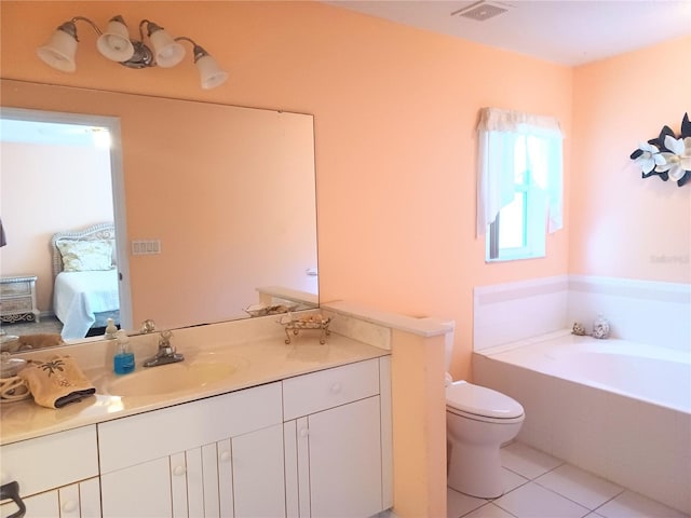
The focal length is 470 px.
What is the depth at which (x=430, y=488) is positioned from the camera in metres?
1.86

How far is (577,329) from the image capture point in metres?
3.43

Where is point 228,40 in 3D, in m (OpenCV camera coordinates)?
(-0.50, -0.93, 2.01)

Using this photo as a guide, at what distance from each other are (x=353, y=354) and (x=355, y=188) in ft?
2.99

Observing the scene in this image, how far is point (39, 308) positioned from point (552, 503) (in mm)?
2381

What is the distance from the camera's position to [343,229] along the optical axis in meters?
2.41

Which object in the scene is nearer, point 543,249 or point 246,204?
point 246,204

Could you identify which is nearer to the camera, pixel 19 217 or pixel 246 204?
pixel 19 217

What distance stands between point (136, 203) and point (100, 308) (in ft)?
1.41

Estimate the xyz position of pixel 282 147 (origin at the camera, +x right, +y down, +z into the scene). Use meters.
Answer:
(-0.29, -0.52, 2.20)

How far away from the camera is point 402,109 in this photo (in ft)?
8.45

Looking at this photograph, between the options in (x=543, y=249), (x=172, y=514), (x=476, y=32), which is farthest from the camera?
(x=543, y=249)

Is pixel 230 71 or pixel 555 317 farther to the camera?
pixel 555 317

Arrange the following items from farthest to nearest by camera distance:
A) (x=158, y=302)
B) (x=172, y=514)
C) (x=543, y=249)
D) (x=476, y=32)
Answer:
(x=543, y=249) → (x=476, y=32) → (x=158, y=302) → (x=172, y=514)

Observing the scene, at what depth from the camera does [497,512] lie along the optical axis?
221 centimetres

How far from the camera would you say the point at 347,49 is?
2346mm

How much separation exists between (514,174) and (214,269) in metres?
2.08

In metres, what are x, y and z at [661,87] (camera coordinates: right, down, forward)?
(1.96, -1.06, 2.94)

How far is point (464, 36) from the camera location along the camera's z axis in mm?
2725

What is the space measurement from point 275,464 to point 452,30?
2.38m

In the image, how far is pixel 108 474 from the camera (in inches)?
53.8

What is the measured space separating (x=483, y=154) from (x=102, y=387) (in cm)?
240

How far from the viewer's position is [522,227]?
3447 mm
